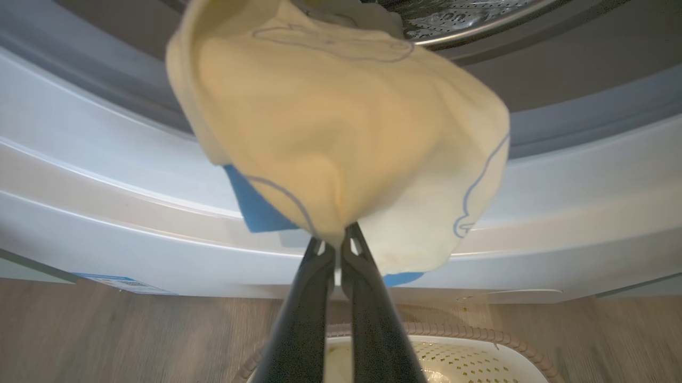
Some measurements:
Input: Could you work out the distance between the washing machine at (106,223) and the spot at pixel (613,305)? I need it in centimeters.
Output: About 66.7 cm, straight-line.
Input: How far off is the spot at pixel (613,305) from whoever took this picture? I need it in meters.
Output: 0.407 m.
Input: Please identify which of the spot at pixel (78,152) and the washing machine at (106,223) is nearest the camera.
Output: The closer one is the spot at pixel (78,152).
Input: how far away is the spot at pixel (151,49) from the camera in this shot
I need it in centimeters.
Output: 8.9 cm or so.
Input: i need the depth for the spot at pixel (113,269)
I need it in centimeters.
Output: The spot at pixel (113,269) sits about 24.7 cm away.
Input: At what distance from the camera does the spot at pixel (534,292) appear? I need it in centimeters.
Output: Close to 26.7 cm.
